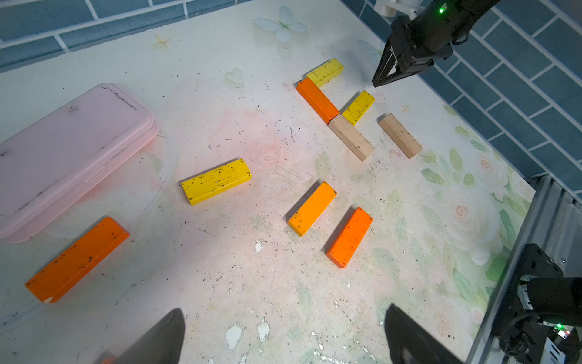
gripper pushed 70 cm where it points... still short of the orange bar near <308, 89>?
No.
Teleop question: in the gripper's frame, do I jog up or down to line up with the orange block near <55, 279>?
Down.
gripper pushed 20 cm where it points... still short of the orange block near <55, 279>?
No.
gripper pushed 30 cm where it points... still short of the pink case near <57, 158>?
No.
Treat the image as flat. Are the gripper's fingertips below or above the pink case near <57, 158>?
Below.
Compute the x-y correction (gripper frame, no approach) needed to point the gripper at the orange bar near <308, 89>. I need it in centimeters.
Right: 4.2 cm, then up: 7.9 cm.
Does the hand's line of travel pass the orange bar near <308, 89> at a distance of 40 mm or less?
No.
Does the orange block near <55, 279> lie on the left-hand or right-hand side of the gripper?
Left.
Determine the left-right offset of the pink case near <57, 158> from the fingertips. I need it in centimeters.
Left: 25.6 cm.
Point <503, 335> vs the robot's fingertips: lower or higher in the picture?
Lower.
